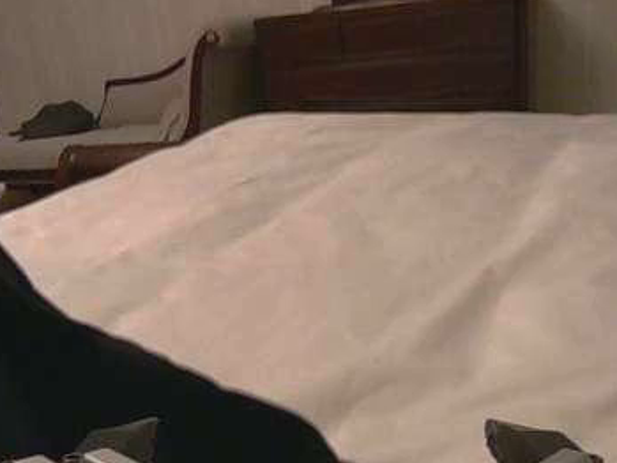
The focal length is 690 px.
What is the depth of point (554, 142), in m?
1.05
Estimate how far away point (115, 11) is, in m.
3.67
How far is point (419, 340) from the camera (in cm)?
47.0
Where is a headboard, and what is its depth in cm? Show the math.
Location: (442, 48)
Edge pixels: (258, 49), (525, 49)
Span in pixels = 525 − 258 = 267 px
Physical span ≈ 110.4 cm
Depth = focal length × physical span / span in pixels = 690 × 110.4 / 267 = 285.3 cm
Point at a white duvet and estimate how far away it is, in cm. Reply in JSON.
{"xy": [603, 278], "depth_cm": 50.2}
